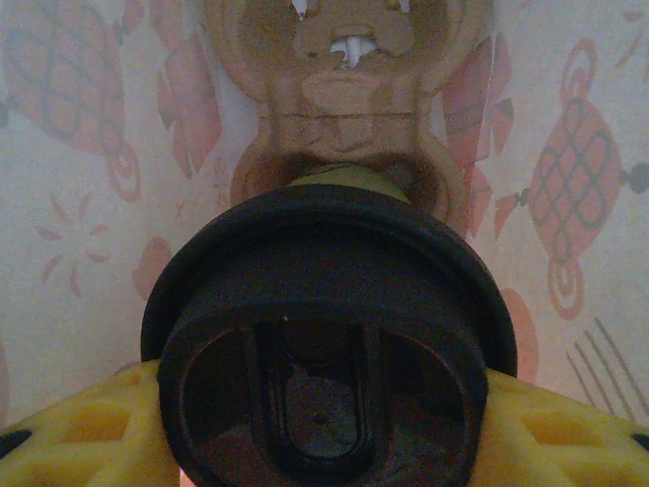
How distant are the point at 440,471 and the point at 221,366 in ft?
0.158

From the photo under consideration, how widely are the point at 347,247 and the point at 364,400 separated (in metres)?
0.031

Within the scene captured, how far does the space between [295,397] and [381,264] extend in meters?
0.034

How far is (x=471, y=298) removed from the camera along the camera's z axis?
0.086 meters

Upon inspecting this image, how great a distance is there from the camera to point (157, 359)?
0.091 m

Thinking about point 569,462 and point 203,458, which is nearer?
point 569,462

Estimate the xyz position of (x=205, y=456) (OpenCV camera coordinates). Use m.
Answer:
(-0.025, 0.044, 0.081)

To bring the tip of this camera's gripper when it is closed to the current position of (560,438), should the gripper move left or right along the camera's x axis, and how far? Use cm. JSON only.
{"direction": "right", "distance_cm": 3.6}

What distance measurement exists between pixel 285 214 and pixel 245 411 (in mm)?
41

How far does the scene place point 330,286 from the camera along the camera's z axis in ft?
0.220

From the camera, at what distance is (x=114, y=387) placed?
7.9 cm

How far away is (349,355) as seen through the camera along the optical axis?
0.260 ft

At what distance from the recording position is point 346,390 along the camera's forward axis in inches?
3.20

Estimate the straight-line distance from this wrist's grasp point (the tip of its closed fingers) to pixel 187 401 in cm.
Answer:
3.3

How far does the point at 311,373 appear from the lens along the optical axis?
8.2 centimetres

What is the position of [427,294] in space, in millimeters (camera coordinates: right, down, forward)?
(18, 10, 73)

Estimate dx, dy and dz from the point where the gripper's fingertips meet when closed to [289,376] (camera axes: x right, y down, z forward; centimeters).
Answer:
(-0.8, -0.7, -1.1)

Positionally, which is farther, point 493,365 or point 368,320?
point 493,365

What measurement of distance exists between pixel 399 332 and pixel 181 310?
49 mm

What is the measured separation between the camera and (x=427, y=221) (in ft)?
0.269

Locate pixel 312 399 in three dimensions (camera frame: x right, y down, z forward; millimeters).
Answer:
(-3, 33, 83)

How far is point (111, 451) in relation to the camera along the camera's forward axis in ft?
0.203

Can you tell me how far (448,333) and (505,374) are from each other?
3.1 cm
